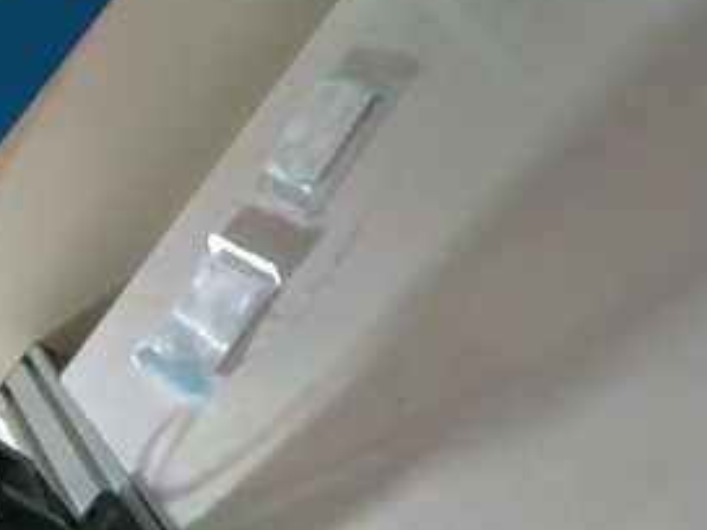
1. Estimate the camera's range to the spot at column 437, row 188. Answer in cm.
Approx. 62.0 cm.
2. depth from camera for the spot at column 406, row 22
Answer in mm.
Approx. 732 mm.
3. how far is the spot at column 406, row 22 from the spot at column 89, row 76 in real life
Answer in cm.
Approx. 25.3 cm.
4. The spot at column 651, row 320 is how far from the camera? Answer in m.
Approx. 0.479 m.
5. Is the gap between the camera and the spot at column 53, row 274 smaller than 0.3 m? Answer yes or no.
No.
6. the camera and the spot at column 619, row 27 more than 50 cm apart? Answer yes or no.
Yes.
